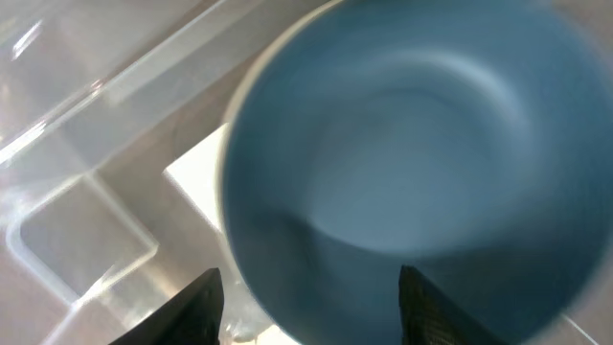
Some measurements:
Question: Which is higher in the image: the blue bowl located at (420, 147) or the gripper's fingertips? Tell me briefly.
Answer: The blue bowl located at (420, 147) is higher in the image.

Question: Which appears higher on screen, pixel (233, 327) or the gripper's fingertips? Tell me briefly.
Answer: The gripper's fingertips are higher in the camera image.

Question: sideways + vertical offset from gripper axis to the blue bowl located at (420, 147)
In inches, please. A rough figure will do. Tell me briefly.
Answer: Go 3 inches right and 0 inches up.

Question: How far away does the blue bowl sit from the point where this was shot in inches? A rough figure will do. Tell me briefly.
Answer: Depth: 8 inches.

